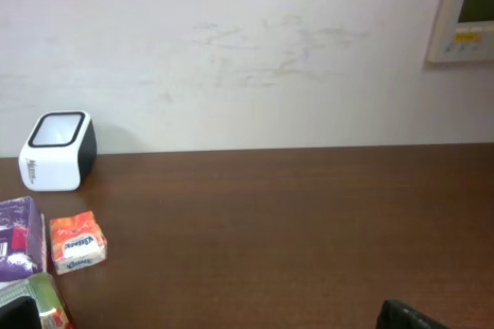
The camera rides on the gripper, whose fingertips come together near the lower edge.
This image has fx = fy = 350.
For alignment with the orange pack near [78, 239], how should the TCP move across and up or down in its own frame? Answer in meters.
0.139 meters to the left, 0.130 meters down

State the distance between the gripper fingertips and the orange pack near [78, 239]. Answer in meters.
approximately 0.307 meters

